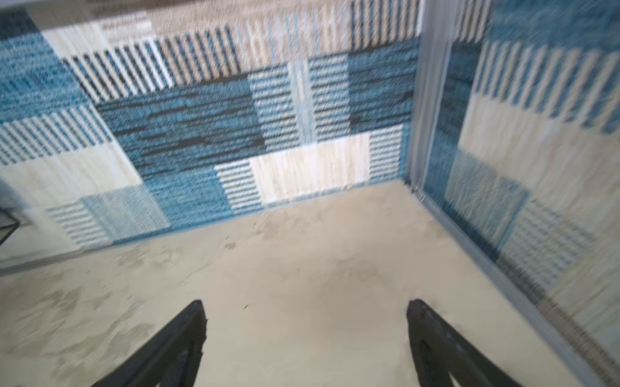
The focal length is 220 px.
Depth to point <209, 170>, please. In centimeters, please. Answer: 44.2 centimeters.
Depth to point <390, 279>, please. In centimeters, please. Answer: 31.4 centimeters.
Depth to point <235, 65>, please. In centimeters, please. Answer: 34.7 centimeters.
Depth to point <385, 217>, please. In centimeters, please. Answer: 40.4 centimeters.
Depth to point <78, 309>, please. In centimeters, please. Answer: 35.1 centimeters.
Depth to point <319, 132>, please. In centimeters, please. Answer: 42.9 centimeters.
